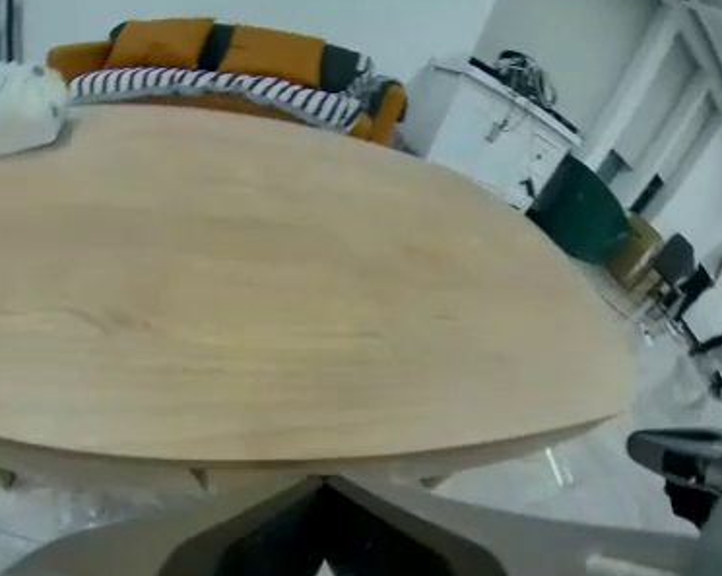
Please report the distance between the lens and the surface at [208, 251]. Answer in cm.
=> 16.9
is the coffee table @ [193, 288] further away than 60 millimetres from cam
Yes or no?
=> yes
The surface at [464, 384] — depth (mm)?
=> 165
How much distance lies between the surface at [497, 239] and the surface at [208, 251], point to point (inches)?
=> 13.4
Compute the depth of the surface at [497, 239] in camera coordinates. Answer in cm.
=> 37.0
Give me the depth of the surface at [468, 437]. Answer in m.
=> 0.139
